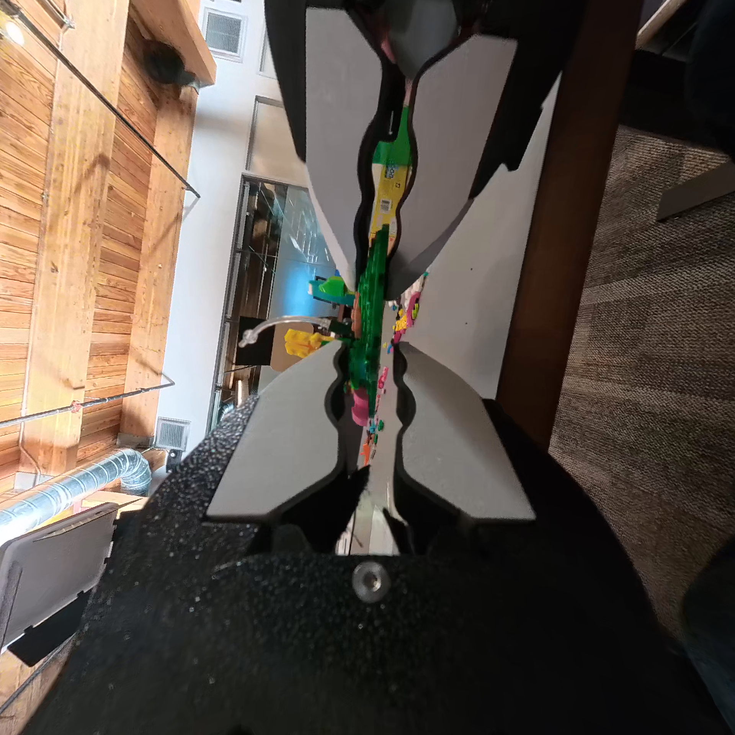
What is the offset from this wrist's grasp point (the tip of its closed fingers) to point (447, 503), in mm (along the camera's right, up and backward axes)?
(16, -38, 78)

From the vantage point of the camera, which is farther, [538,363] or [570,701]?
[538,363]

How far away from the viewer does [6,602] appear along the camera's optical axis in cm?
59.1

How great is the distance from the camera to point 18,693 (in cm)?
268.0

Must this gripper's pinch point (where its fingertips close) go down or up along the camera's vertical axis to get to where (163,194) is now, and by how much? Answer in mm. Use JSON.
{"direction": "up", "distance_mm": 2104}

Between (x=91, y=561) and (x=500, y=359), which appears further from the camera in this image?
(x=91, y=561)

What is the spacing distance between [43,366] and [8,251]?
92.8 centimetres

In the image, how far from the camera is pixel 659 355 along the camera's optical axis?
2.552 ft

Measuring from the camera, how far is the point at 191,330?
4.003m

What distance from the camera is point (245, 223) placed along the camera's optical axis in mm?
4039

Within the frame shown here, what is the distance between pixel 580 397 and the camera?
39.55 inches

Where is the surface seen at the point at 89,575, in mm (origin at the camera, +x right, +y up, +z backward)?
(-718, -537, -796)

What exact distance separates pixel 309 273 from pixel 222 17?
124.18 inches

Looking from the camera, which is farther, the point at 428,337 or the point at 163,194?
the point at 163,194

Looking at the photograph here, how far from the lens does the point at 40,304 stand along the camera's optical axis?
2.618 m

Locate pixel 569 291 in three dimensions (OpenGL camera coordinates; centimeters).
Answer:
(9.5, 3.6, -14.6)

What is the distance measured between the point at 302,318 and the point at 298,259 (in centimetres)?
361.8

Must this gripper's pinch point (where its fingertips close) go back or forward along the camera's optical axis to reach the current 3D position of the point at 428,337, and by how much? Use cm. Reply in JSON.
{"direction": "forward", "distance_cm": 14.5}

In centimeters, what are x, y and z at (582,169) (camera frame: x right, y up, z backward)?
(9.8, 9.1, -14.1)

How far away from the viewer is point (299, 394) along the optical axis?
9.5cm

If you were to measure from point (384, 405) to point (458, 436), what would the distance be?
40.5 centimetres

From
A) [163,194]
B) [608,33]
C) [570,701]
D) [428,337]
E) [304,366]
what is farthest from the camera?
[163,194]

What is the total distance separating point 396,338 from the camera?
1.485 ft

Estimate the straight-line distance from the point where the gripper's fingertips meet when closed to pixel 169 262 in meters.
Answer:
4.643

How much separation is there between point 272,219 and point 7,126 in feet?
7.507

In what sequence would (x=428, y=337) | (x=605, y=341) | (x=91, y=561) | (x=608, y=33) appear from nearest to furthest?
(x=608, y=33)
(x=428, y=337)
(x=91, y=561)
(x=605, y=341)

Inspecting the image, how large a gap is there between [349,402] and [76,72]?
3.099 m
